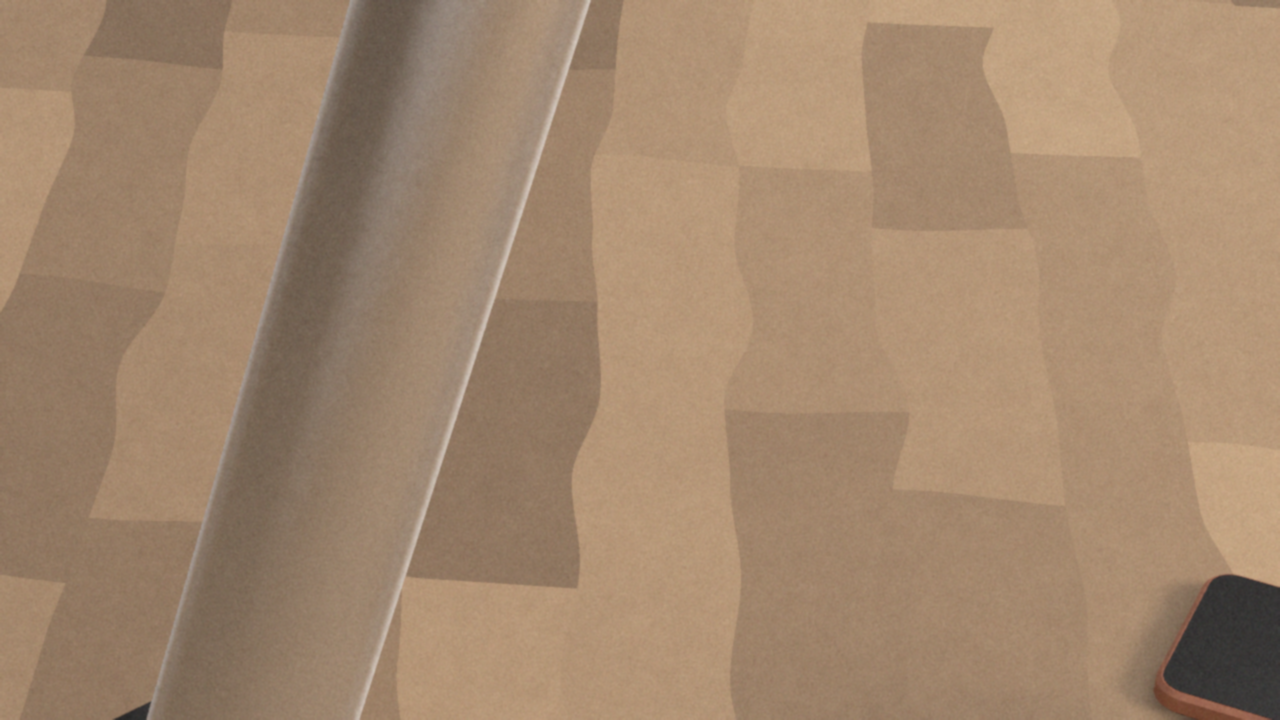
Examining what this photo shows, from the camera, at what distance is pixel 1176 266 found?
126.4 cm

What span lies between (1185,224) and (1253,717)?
1.044 feet

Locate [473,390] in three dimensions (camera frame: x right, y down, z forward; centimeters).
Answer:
(-5.9, 1.1, 116.7)

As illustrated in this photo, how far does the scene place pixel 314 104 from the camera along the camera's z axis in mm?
1340

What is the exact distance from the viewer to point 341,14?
55.46 inches

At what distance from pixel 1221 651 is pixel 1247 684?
1.7 cm

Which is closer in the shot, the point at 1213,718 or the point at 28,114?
the point at 1213,718

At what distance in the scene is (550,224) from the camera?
1.268 metres

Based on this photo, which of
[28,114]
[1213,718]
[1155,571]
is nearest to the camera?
[1213,718]

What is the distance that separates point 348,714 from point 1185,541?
1.487 ft

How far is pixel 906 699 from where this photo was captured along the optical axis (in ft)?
3.382

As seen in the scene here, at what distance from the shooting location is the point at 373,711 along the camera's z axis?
1013 mm

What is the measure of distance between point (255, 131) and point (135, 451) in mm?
229

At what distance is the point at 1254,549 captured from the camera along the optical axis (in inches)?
43.65

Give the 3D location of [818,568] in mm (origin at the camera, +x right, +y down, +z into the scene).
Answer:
(59, 68, 1087)

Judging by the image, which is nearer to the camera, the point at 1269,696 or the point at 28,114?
the point at 1269,696

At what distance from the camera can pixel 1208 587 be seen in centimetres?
107.5

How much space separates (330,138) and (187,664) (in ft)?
0.431

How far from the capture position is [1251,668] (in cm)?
103.9

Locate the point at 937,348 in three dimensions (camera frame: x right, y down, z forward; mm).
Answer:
(108, -4, 1206)

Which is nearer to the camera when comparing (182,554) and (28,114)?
(182,554)

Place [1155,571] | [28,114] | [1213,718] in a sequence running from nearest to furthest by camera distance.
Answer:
[1213,718]
[1155,571]
[28,114]

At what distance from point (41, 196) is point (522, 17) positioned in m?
0.659
